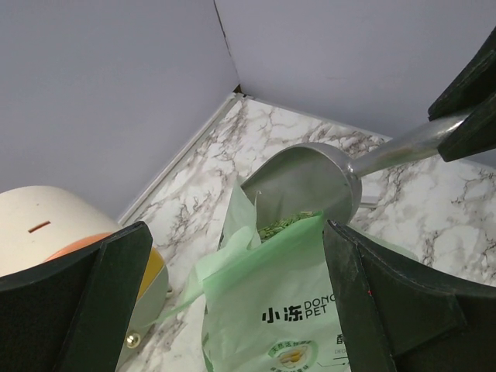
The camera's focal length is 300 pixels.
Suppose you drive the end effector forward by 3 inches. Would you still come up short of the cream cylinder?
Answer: Yes
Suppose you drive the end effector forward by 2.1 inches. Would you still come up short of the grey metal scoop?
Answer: Yes
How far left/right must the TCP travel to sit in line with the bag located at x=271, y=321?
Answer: 0.9 inches to the right
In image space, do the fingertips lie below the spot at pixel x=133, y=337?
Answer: No
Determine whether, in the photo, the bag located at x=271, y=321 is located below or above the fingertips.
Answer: Below
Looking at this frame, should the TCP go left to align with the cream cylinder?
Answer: Yes
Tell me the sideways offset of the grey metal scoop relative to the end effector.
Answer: 2.3 inches to the right
